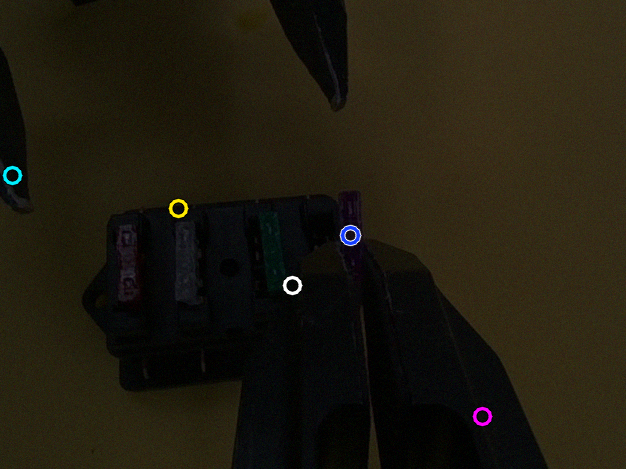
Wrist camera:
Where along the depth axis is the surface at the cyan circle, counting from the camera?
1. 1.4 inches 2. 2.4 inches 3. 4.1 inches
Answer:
3.
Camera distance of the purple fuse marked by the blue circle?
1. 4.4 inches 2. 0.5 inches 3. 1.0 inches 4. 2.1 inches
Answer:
1.
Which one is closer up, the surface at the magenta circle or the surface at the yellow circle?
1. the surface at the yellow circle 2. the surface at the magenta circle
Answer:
2.
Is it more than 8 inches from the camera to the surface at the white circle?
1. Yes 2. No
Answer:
2.
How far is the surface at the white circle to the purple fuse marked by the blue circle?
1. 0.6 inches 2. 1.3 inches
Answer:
2.
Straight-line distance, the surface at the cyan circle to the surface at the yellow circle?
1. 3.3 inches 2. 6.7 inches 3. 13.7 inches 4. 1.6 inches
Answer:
4.
